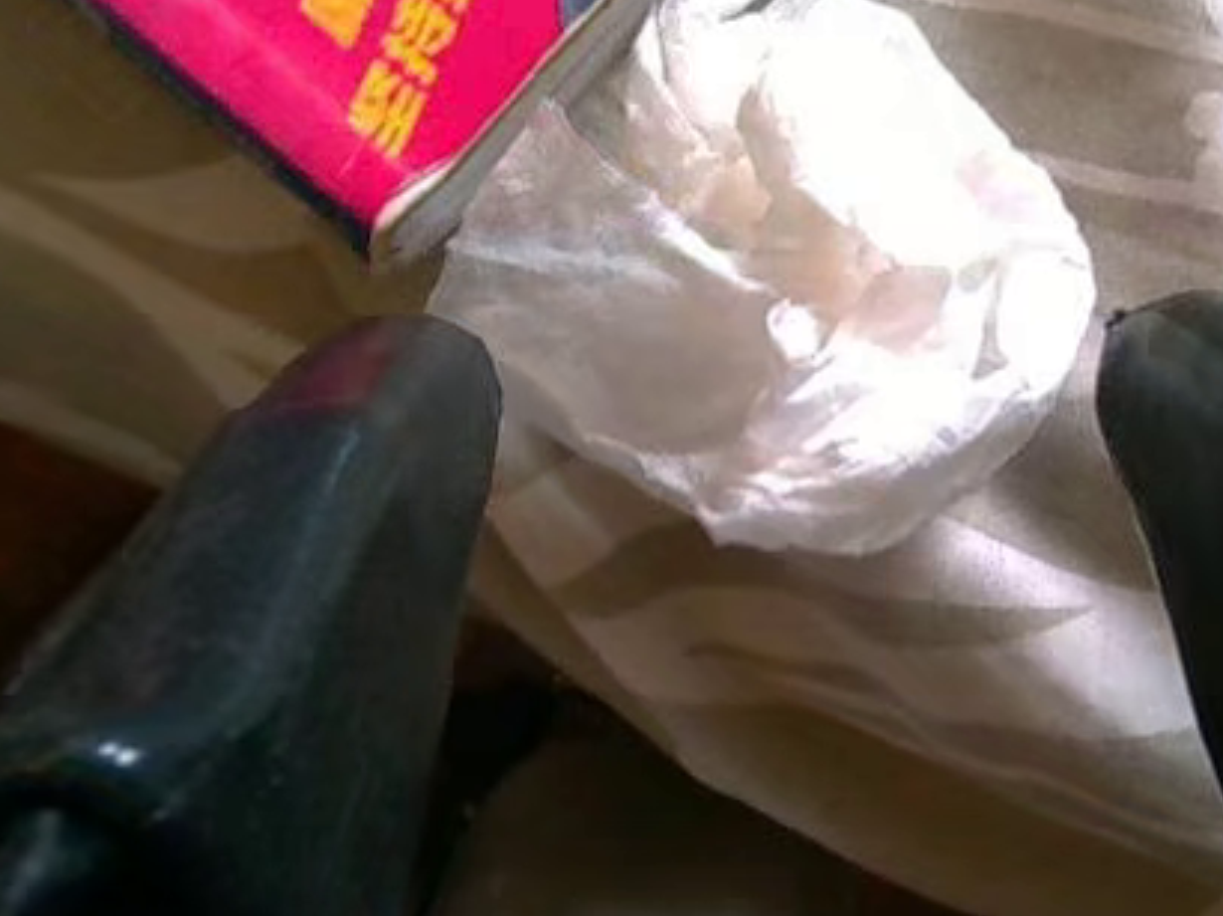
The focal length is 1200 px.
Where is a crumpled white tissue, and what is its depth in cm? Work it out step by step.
Pixel: (791, 308)
Endpoints: (617, 78), (1001, 462)
Size in pixels = sqrt((1001 - 617)^2 + (462 - 78)^2) = 543 px
Physical size: about 5.2 cm
Depth = focal length * physical size / size in pixels = 1200 * 5.2 / 543 = 11.5 cm
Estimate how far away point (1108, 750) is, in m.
0.144
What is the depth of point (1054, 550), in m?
0.131
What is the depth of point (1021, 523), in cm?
13.0
